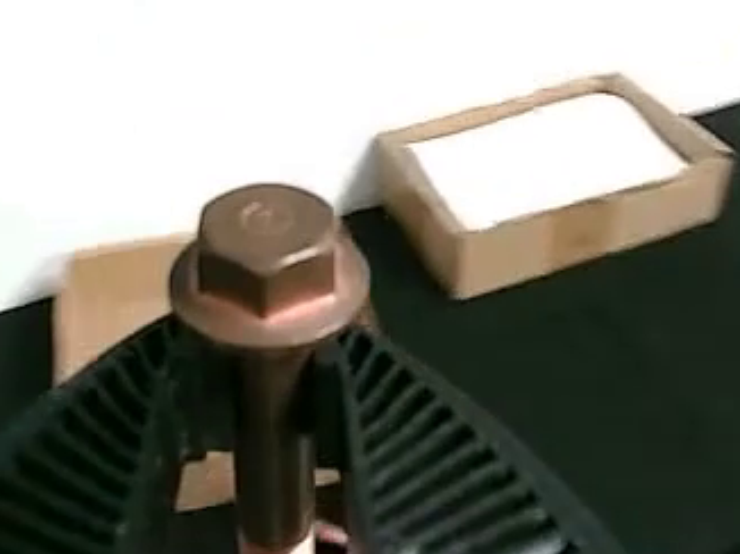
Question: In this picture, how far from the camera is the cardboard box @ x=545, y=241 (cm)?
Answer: Around 57 centimetres

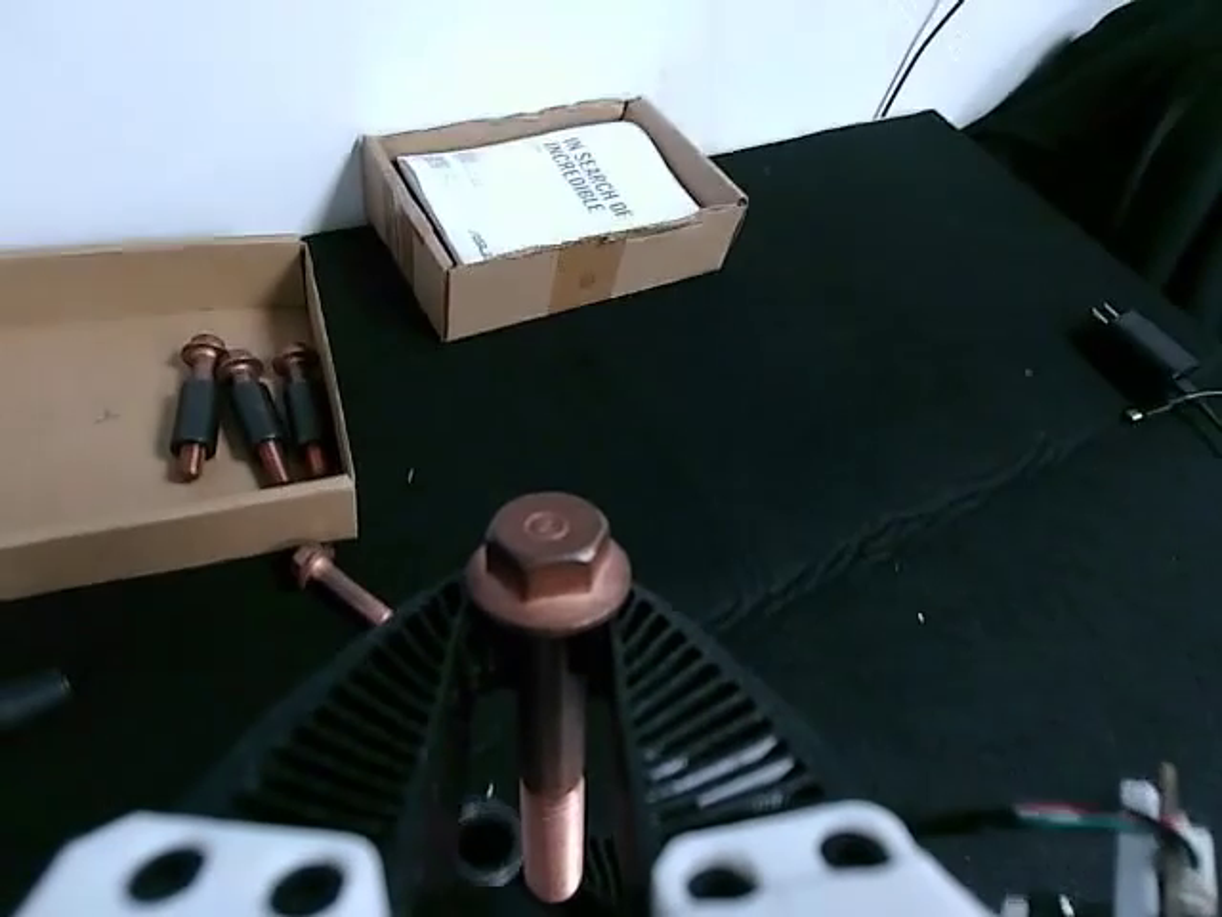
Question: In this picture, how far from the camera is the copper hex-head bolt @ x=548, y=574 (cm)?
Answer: Around 11 centimetres

